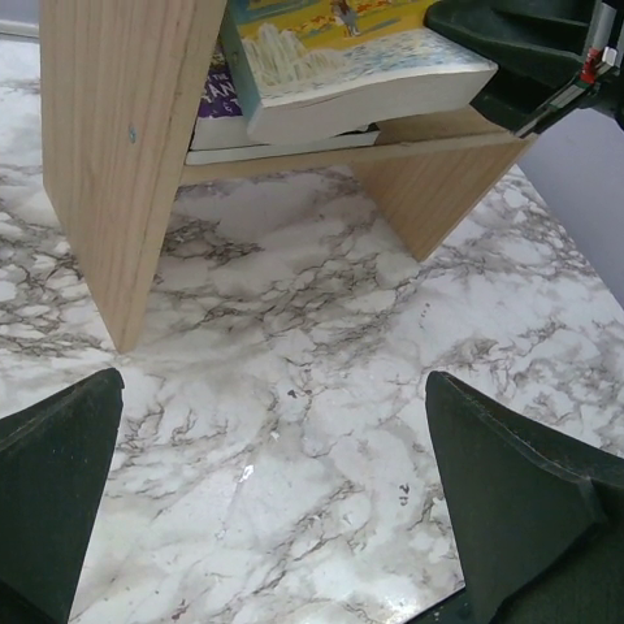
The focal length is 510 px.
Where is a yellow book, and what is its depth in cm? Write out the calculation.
Location: (323, 68)
Opposite edges: (232, 72), (493, 72)
Span in pixels = 493 - 232 = 261 px
Physical span: about 13.8 cm
Depth = focal length * physical span / span in pixels = 510 * 13.8 / 261 = 27.0 cm
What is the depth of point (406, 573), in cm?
43.0
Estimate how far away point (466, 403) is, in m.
0.116
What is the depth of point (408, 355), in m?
0.559
